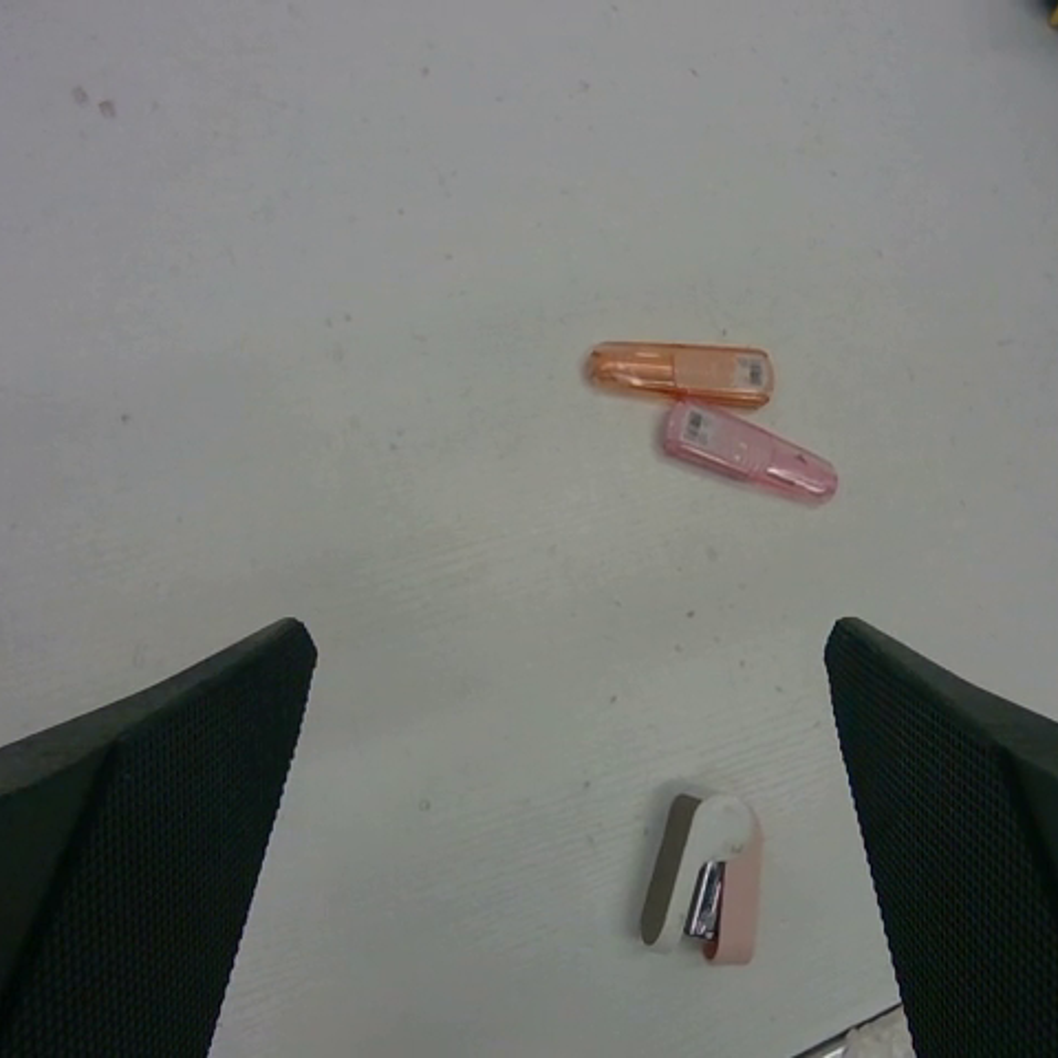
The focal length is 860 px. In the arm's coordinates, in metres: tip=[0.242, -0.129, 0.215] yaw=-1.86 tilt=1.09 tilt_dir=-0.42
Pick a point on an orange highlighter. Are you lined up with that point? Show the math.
Orange highlighter: at (732, 375)
Going straight down, the gripper lands at: (456, 713)
Error right in the image ~ 0.116 m
Error up in the image ~ 0.148 m
Image right, in the arm's axes = (cos(yaw), sin(yaw)) = (cos(-1.86), sin(-1.86)) = (-0.285, -0.958)
Image up, in the arm's axes = (-sin(yaw), cos(yaw)) = (0.958, -0.285)
Move = error right * image right + error up * image up = 0.116 * (-0.285, -0.958) + 0.148 * (0.958, -0.285) = (0.109, -0.153) m
Target = tip + move = (0.242, -0.129) + (0.109, -0.153) = (0.351, -0.282) m
Length of the move = sqrt(0.109**2 + (-0.153)**2) = 0.188 m
Lined up (within 0.02 m)? 0.188 >= 0.02, so no
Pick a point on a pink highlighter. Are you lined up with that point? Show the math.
Pink highlighter: at (708, 439)
Going straight down, the gripper lands at: (456, 713)
Error right in the image ~ 0.104 m
Error up in the image ~ 0.117 m
Image right, in the arm's axes = (cos(yaw), sin(yaw)) = (cos(-1.86), sin(-1.86)) = (-0.285, -0.958)
Image up, in the arm's axes = (-sin(yaw), cos(yaw)) = (0.958, -0.285)
Move = error right * image right + error up * image up = 0.104 * (-0.285, -0.958) + 0.117 * (0.958, -0.285) = (0.082, -0.133) m
Target = tip + move = (0.242, -0.129) + (0.082, -0.133) = (0.324, -0.262) m
Length of the move = sqrt(0.082**2 + (-0.133)**2) = 0.156 m
Lined up (within 0.02 m)? 0.156 >= 0.02, so no
